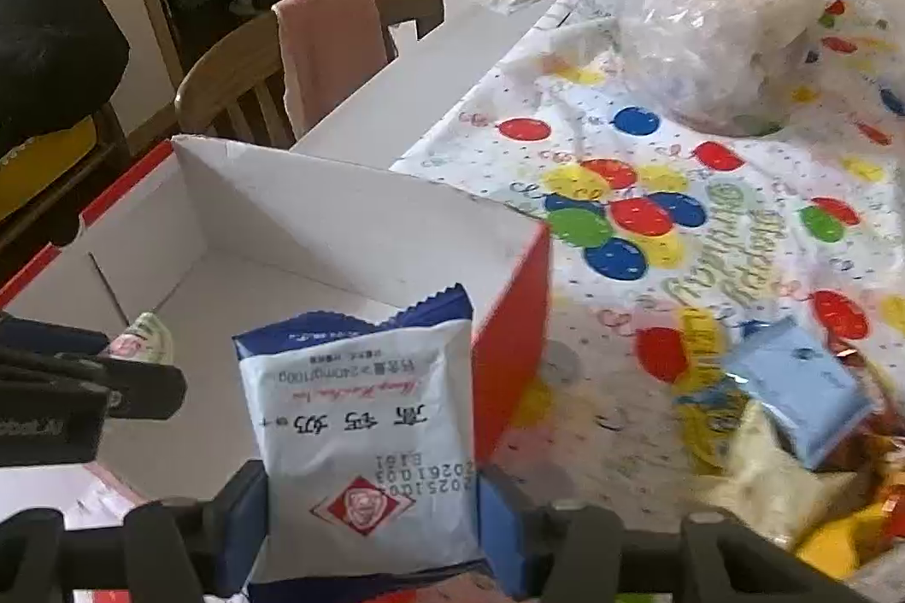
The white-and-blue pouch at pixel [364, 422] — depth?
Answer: ~13.8cm.
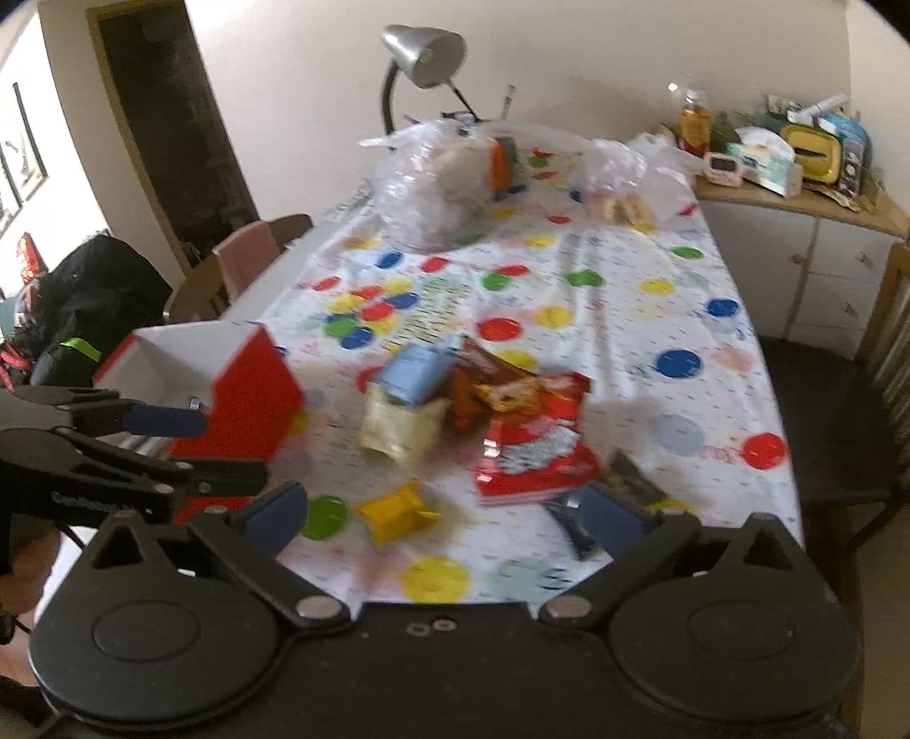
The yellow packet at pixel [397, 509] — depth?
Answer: ~30.5cm.
